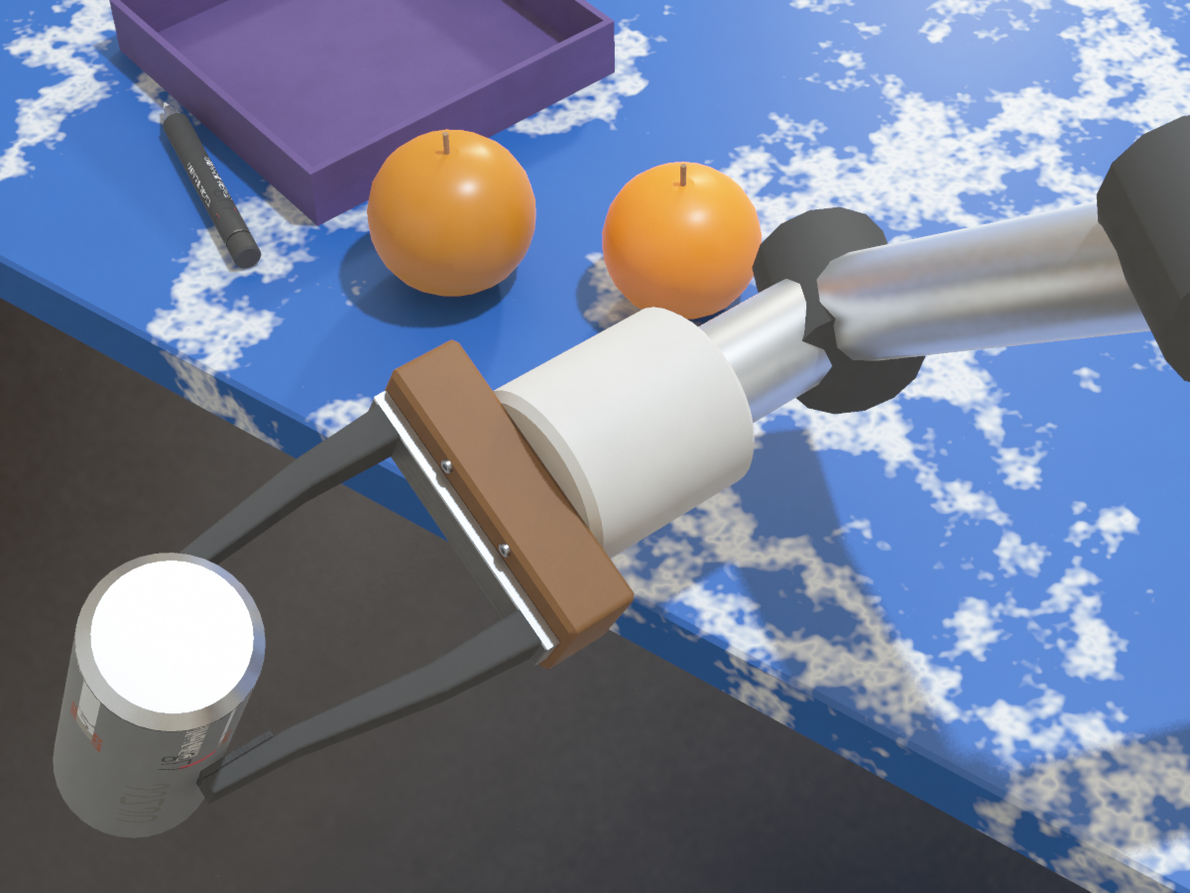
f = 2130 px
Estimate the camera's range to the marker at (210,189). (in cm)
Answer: 96.1 cm
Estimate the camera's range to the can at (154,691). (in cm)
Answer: 59.0 cm
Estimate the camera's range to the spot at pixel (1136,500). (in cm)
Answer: 84.3 cm
